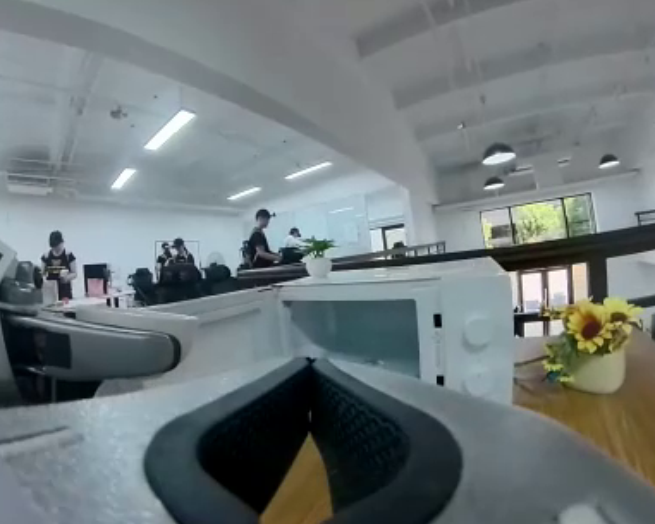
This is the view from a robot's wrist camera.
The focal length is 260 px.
**Is the separation between the spot at (344, 196) and the camera under 8.3 feet?**
No.

**What distance is the spot at (308, 105) from the camera at in feet?**
The distance between the lens and the spot at (308, 105) is 6.3 feet.

**Can you tell how far the spot at (153, 167) is from the camera in feet?**
From where the picture was taken, the spot at (153, 167) is about 14.5 feet away.

**Let me know the depth of the spot at (312, 194). Use feet.**
The camera is separated from the spot at (312, 194) by 18.6 feet.

